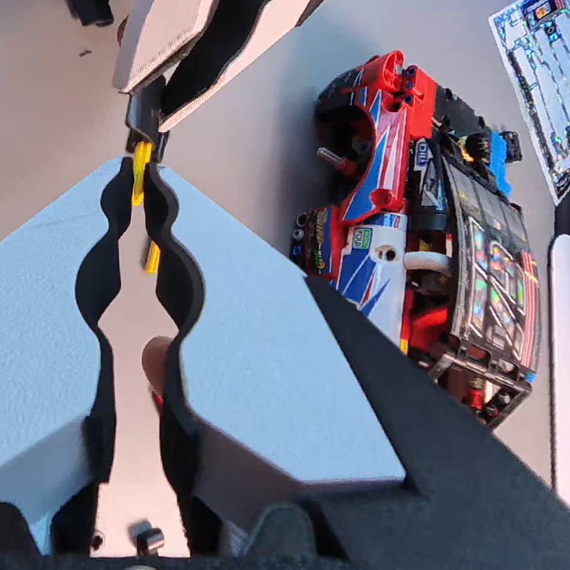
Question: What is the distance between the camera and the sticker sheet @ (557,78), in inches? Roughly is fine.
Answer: 21 inches

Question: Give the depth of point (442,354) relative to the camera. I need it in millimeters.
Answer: 248 millimeters

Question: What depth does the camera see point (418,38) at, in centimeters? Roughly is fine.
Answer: 38 centimeters

